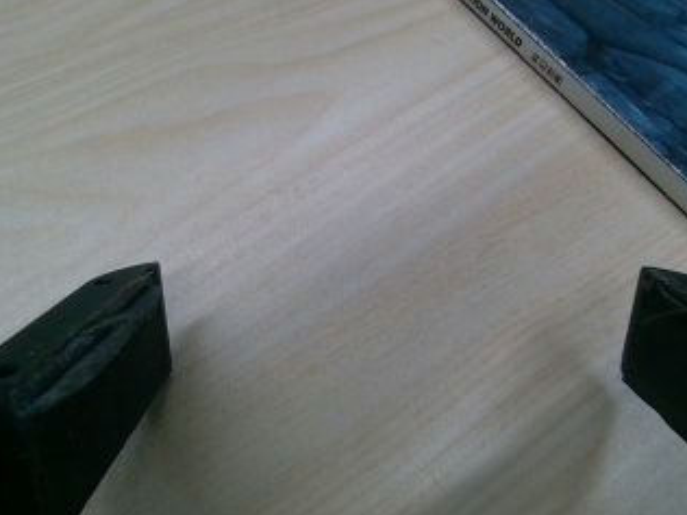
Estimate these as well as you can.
Q1. Estimate depth: the point at (651, 446). Tell me briefly.
A1. I'd say 3.6 inches.

Q2. What's the depth to the point at (246, 94)? Tell me briefly.
A2. Roughly 5.1 inches.

Q3. Work out how far the point at (629, 85) is from the camera's viewpoint. Tell me briefly.
A3. 4.8 inches.

